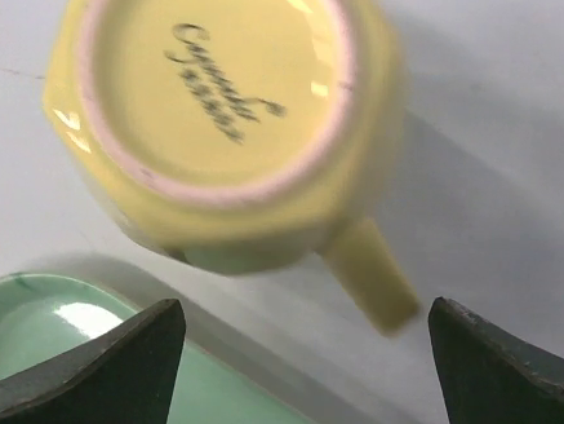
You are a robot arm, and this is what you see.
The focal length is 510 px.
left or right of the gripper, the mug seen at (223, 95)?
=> It's left for the mug seen at (223, 95).
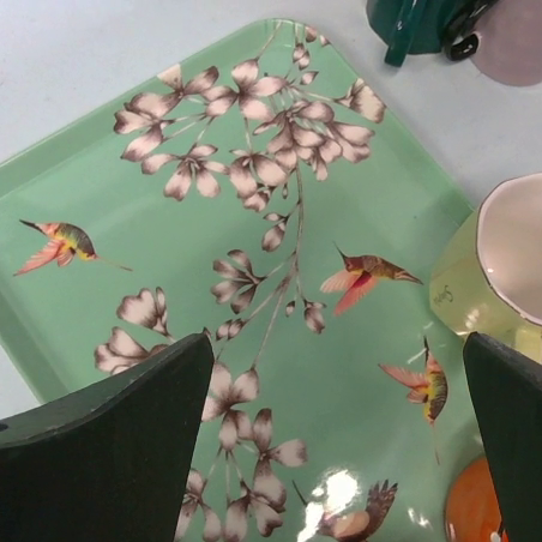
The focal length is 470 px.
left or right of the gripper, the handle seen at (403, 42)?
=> It's right for the handle seen at (403, 42).
